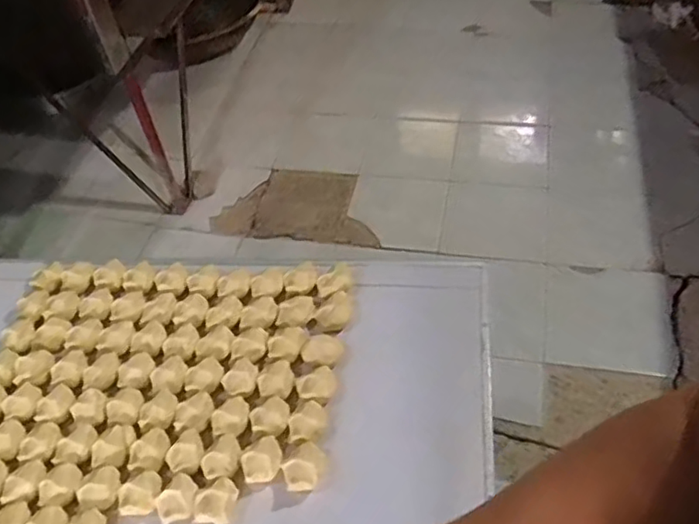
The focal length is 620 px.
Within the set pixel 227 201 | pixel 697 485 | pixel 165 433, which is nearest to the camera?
pixel 697 485

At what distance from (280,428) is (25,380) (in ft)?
1.055

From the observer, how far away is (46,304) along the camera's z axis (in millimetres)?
796

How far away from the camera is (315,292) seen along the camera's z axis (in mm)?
785

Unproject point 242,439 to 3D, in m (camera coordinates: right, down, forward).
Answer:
(-0.116, 0.191, 0.677)

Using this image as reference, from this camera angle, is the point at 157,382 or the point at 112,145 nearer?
the point at 157,382

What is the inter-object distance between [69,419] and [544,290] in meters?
1.296

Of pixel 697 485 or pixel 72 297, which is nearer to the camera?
pixel 697 485

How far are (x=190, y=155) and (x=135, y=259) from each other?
0.407 m

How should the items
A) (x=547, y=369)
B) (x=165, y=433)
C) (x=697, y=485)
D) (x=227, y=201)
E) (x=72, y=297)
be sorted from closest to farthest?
(x=697, y=485), (x=165, y=433), (x=72, y=297), (x=547, y=369), (x=227, y=201)

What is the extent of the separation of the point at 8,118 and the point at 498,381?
2065 millimetres

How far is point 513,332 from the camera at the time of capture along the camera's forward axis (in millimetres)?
1700

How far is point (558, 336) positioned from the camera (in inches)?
66.40

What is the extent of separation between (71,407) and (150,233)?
4.829 feet

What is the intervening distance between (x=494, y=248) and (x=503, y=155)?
1.786 feet

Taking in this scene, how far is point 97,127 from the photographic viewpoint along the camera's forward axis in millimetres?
2279

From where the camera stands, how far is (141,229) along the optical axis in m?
2.126

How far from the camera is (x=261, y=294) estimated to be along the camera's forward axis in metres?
0.777

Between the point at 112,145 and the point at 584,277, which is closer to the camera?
the point at 584,277

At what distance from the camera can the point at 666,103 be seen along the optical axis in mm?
2235

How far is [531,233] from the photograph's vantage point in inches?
73.95

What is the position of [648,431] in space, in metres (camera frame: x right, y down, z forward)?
(0.197, 0.112, 0.415)

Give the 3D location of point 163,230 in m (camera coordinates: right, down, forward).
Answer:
(-0.618, -0.106, 2.062)
